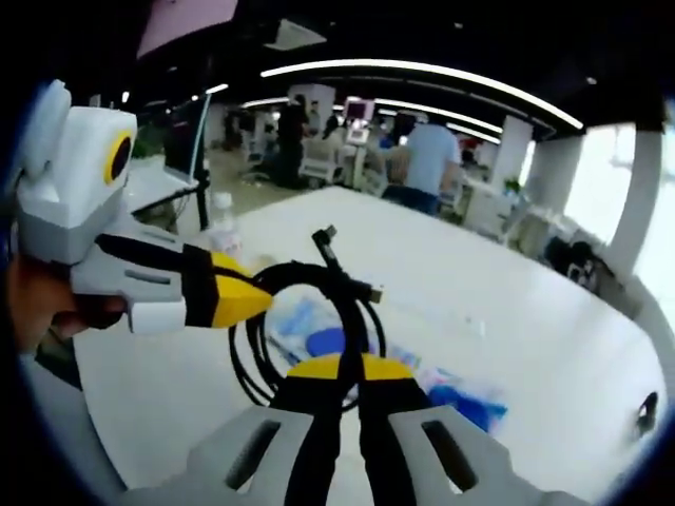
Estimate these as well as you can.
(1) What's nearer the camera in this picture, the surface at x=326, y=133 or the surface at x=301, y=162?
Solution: the surface at x=326, y=133
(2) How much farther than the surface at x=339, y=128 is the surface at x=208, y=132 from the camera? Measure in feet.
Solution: 4.0 ft
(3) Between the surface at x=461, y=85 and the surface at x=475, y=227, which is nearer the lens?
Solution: the surface at x=475, y=227
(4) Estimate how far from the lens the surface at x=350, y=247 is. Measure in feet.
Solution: 1.9 ft
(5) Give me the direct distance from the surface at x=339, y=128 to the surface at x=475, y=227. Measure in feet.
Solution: 7.5 ft
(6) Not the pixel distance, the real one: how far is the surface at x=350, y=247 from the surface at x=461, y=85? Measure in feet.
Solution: 16.8 ft
